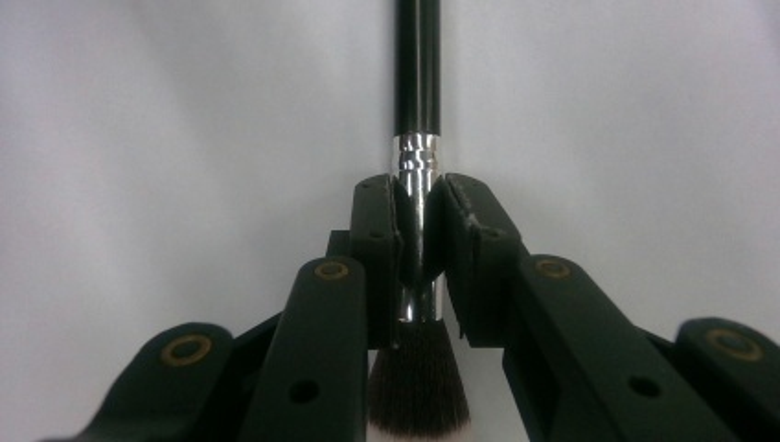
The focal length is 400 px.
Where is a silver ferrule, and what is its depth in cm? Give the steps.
Position in the image: (414, 161)
Edge pixels: (416, 133), (420, 321)
Apparent span = √((420 - 416)² + (321 - 133)²) = 188 px
True span ≈ 4.2 cm
Depth = focal length · true span / apparent span = 400 · 4.2 / 188 = 8.9 cm
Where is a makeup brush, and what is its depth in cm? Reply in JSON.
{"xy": [418, 407], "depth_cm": 8.3}
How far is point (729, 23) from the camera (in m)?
0.106
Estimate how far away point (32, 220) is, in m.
0.114
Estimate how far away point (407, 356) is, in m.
0.085
